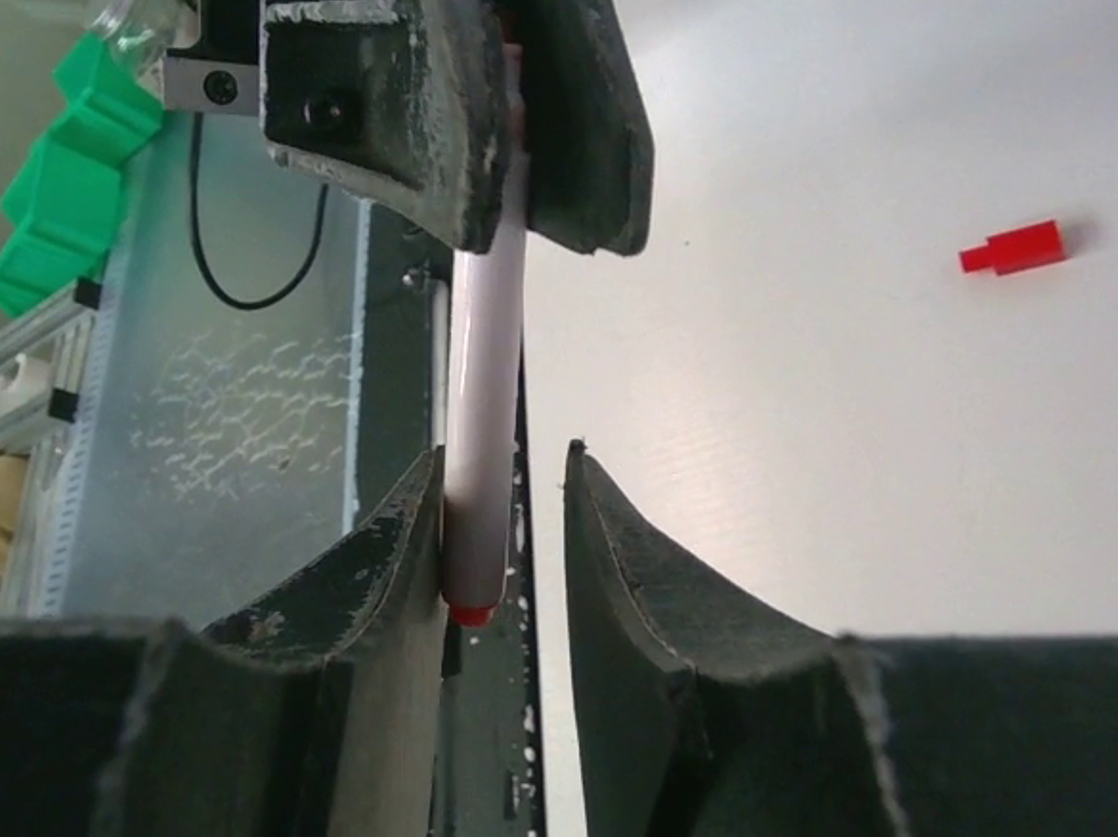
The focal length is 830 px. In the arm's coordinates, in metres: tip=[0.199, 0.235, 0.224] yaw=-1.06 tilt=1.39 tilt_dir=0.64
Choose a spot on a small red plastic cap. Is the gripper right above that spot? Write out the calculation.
Small red plastic cap: at (1013, 249)
Where the gripper would land: (848, 626)
Offset right in the picture: about 0.086 m
Offset up in the picture: about 0.126 m
Picture right, in the arm's axes = (cos(yaw), sin(yaw)) = (cos(-1.06), sin(-1.06)) = (0.489, -0.872)
Picture up, in the arm's axes = (-sin(yaw), cos(yaw)) = (0.872, 0.489)
Move = offset right * picture right + offset up * picture up = 0.086 * (0.489, -0.872) + 0.126 * (0.872, 0.489) = (0.152, -0.013) m
Goal = tip + move = (0.199, 0.235) + (0.152, -0.013) = (0.351, 0.222) m
Length of the move = sqrt(0.152^2 + (-0.013)^2) = 0.153 m
Lined up (within 0.02 m)? 0.153 >= 0.02, so no
